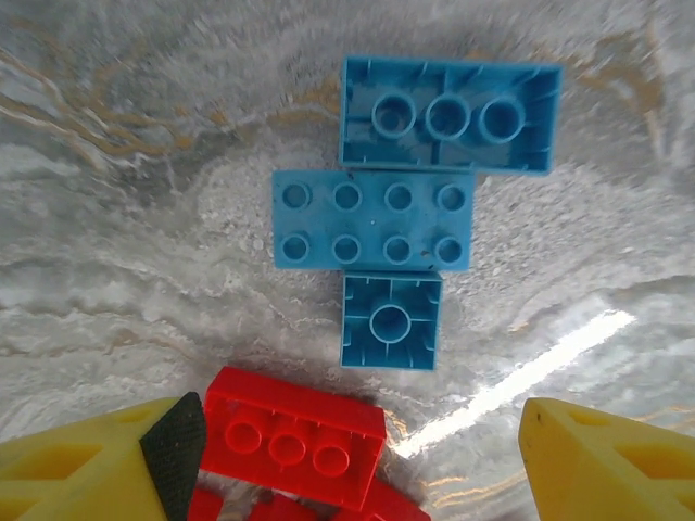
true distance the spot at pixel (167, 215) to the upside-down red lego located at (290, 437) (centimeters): 9.2
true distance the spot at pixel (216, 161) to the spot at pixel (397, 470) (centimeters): 14.1
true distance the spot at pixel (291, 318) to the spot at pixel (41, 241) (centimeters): 9.8
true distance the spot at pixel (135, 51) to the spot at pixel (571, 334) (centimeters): 18.8
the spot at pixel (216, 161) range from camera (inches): 5.9
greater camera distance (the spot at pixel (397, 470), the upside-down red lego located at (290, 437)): spot at pixel (397, 470)
